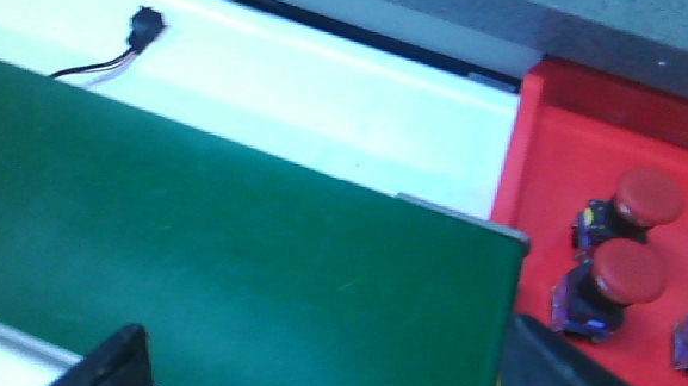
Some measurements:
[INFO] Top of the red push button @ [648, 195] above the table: 3.0 inches
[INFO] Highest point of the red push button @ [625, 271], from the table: 3.0 inches
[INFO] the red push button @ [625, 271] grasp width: 1.5 inches
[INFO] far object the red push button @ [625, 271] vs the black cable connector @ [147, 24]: The black cable connector
